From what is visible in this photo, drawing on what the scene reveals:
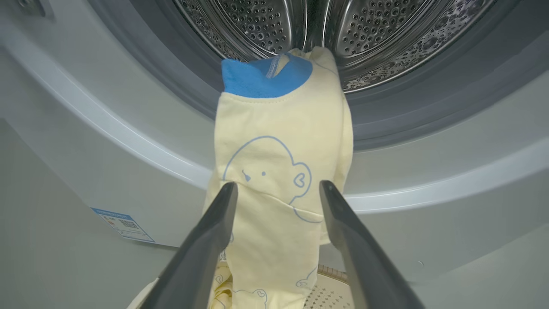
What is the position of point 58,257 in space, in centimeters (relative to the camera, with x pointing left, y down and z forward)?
(36.9, 18.6, 34.0)

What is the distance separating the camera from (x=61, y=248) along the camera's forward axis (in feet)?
1.145

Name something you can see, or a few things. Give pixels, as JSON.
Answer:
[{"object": "blue label sticker", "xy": [121, 225]}, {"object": "steel drum", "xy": [364, 34]}, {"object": "grey rubber seal", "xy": [171, 69]}, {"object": "hanging garment", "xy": [279, 142]}]

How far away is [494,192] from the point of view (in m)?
0.145

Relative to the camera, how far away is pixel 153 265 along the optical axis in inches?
13.35

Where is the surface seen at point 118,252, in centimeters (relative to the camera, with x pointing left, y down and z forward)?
(26.7, 17.9, 35.3)

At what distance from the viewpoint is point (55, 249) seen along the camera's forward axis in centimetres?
34.7

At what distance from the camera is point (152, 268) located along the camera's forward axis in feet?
1.105

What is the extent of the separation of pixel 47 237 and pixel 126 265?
168mm

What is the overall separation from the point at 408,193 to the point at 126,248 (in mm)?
433

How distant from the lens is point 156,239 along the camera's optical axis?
1.073 ft

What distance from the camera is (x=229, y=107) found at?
136 millimetres

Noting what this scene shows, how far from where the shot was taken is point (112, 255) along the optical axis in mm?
350
